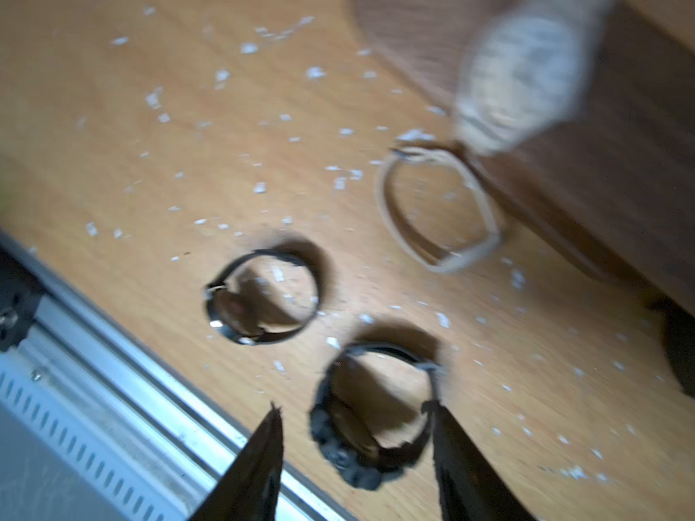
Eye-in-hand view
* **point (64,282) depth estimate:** 24.9 cm.
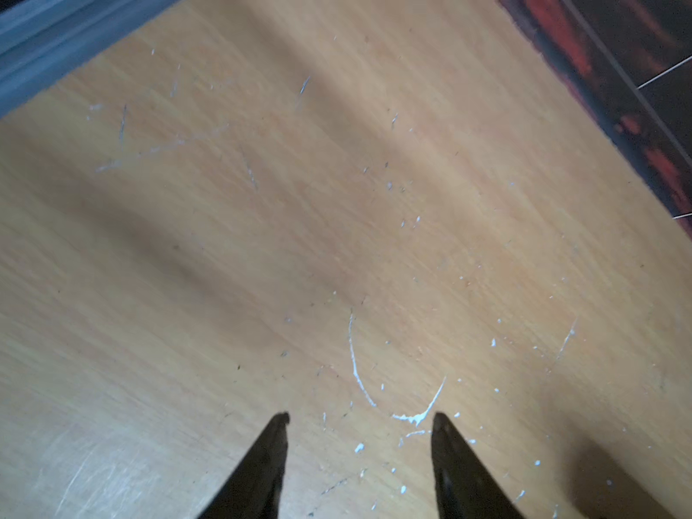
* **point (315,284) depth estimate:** 21.6 cm.
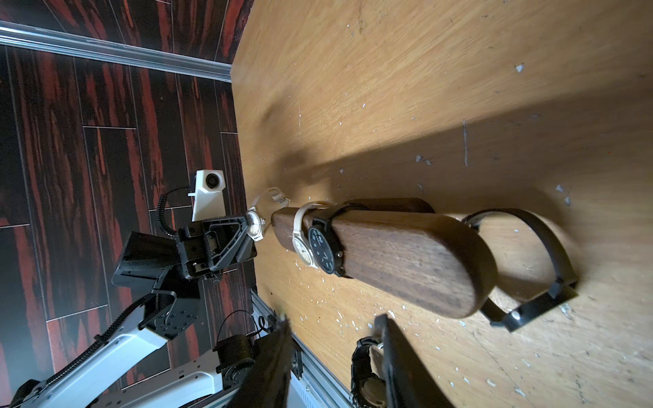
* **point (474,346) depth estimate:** 18.2 cm.
